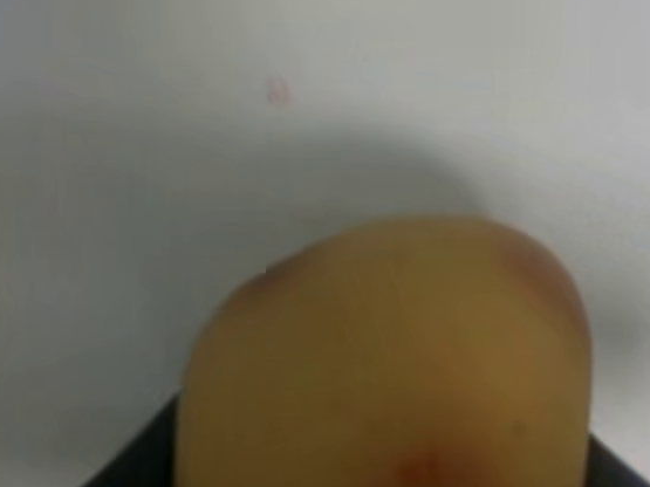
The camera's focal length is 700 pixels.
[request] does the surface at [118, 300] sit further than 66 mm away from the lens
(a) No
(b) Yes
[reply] (b)
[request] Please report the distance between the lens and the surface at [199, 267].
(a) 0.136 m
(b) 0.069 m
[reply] (a)
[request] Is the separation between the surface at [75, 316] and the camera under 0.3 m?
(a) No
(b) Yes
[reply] (b)
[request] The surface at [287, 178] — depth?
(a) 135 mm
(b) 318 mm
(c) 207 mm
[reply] (a)
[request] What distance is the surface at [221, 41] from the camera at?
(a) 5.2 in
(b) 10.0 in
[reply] (a)
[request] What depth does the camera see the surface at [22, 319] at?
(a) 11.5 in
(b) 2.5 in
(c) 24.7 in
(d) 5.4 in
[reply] (d)
